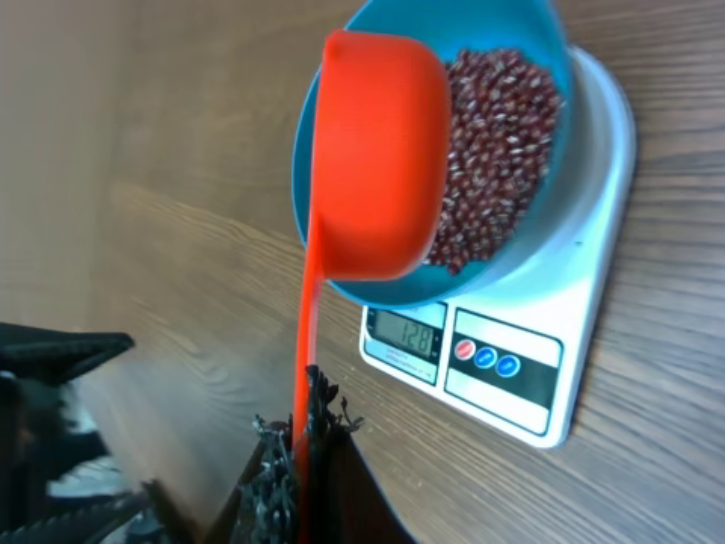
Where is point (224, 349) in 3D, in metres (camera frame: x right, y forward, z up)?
(-0.154, 0.533, -0.086)

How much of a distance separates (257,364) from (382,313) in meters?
0.190

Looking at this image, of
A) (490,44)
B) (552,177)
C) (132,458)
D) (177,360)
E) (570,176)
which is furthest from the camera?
(132,458)

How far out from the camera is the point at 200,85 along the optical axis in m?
0.636

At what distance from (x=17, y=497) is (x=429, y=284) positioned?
26.1cm

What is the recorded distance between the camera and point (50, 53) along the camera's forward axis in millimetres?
768

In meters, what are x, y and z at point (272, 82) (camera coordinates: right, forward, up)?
(-0.096, 0.512, 0.201)

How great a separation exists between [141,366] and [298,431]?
700mm

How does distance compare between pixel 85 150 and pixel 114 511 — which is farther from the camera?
pixel 85 150

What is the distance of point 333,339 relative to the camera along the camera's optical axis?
41.1 cm

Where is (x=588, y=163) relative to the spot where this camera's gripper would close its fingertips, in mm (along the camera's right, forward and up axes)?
(113, 143, 85)

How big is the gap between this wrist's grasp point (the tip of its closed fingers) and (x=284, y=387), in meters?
0.371

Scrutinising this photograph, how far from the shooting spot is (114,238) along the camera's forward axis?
834 mm

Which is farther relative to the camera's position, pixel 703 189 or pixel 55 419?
pixel 55 419

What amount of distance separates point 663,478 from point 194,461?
48.4cm

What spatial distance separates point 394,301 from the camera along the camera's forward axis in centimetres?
24.2

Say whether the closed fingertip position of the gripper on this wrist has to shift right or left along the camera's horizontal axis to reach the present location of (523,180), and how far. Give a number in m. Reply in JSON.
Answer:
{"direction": "right", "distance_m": 0.087}

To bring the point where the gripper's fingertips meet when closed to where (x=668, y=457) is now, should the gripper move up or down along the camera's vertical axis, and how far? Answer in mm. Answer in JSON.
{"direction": "down", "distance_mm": 53}

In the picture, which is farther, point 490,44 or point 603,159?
point 490,44

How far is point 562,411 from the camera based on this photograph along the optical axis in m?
0.262

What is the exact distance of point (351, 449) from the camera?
0.081 meters

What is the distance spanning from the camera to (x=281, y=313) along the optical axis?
0.466m

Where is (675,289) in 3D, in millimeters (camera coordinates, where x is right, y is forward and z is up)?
(150, 247, -8)

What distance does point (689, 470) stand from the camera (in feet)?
0.778

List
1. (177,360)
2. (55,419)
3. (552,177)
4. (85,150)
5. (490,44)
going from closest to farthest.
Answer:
(552,177) → (490,44) → (55,419) → (177,360) → (85,150)

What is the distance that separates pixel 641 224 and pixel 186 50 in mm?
645

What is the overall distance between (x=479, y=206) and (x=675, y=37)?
0.126 m
